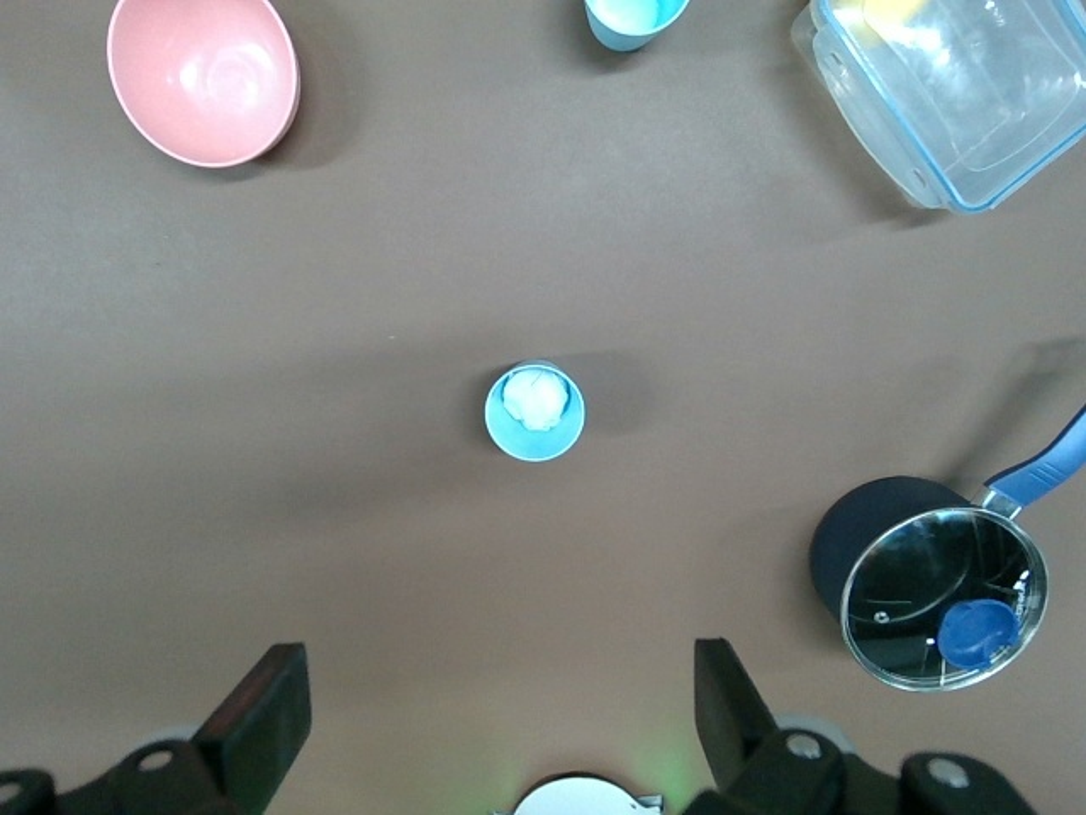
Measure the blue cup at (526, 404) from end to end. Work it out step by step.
Actual size ~ 8.4 cm
Edge pixels: (500, 378), (568, 447)
Size in the image = sqrt((568 - 500)**2 + (447 - 378)**2) = 97 px
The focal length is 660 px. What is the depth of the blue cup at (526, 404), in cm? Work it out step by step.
Distance = focal length * actual size / size in the image = 660 * 8.4 / 97 = 57.2 cm
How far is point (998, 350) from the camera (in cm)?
57.1
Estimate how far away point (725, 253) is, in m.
0.553
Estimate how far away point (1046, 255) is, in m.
0.549
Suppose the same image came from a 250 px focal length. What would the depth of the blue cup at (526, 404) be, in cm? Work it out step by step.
Distance = focal length * actual size / size in the image = 250 * 8.4 / 97 = 21.6 cm
